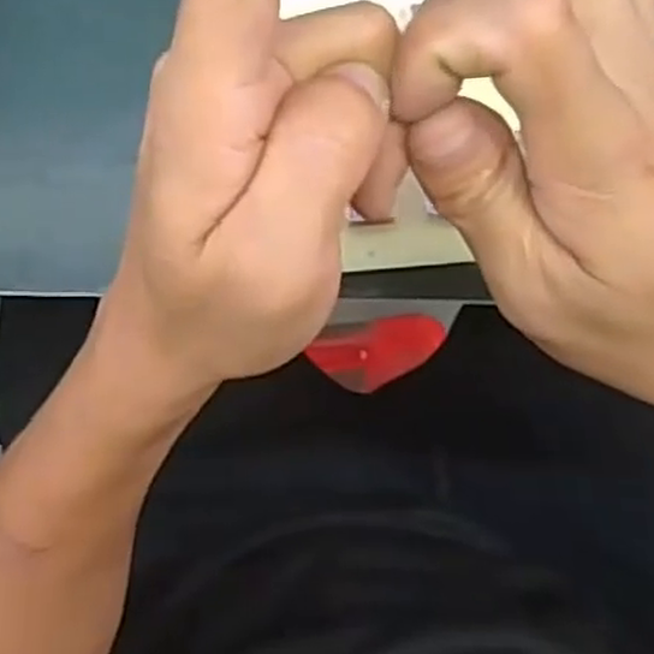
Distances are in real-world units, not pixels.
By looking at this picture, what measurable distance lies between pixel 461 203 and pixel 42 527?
166 mm

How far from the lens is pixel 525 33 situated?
17.4 centimetres

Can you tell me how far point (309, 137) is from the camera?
0.184 meters

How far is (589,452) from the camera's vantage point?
43.0cm

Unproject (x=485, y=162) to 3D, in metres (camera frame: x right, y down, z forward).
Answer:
(0.037, -0.040, 0.207)

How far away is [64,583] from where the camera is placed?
297 millimetres

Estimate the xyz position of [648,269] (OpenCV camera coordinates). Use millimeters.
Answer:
(73, -15, 206)

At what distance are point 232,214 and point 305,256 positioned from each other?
19 mm

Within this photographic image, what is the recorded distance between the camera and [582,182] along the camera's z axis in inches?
7.76

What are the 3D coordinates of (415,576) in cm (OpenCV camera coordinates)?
(3.6, 10.6, 40.2)

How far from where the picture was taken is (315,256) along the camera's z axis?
0.623ft

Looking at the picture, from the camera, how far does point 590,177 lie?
0.645 ft

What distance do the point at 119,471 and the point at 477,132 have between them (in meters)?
0.141

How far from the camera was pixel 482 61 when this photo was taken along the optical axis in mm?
179

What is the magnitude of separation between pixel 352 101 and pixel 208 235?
0.145ft

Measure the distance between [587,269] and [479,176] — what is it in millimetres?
33

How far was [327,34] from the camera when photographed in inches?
7.70
